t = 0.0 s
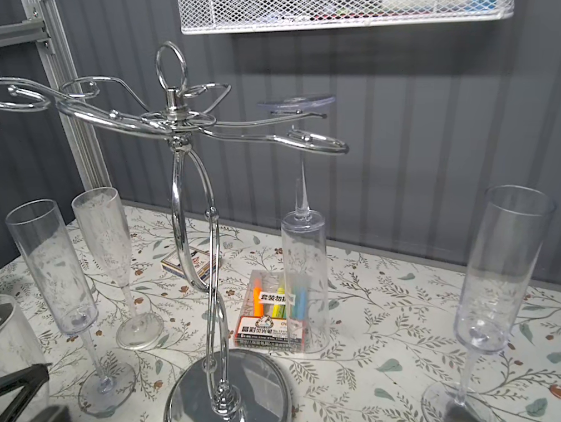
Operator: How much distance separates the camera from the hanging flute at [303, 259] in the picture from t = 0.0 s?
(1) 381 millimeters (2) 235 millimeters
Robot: (1)
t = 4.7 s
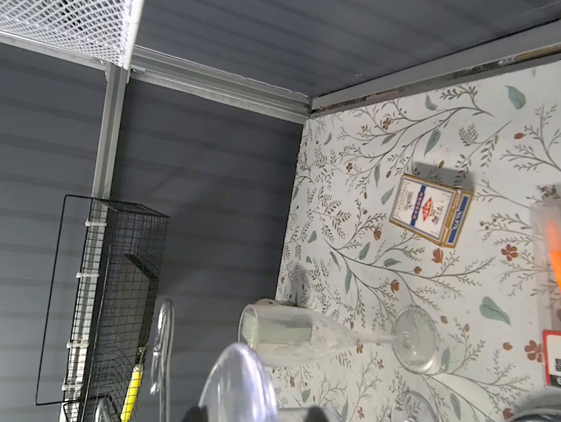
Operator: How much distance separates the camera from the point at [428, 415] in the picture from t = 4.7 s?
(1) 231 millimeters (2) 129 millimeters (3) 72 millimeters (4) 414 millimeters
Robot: (4)
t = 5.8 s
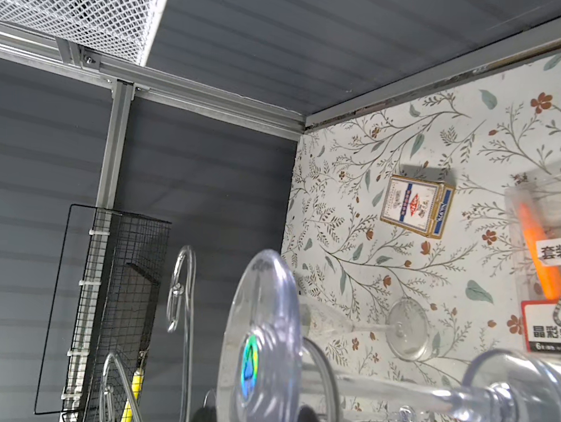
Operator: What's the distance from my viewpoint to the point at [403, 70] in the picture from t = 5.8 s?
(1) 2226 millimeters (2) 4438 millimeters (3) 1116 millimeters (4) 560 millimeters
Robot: (4)
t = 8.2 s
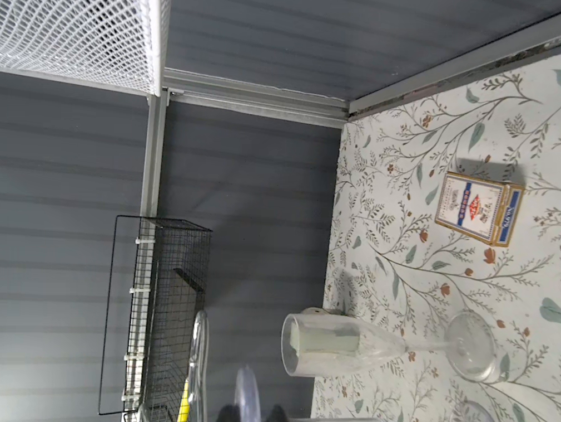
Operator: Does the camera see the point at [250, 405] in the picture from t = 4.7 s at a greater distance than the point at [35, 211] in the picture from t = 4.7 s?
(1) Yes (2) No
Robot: (2)
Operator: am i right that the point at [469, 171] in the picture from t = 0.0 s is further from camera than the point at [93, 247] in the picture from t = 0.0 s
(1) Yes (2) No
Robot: (1)
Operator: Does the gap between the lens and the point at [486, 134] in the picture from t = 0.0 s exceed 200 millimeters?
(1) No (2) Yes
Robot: (2)
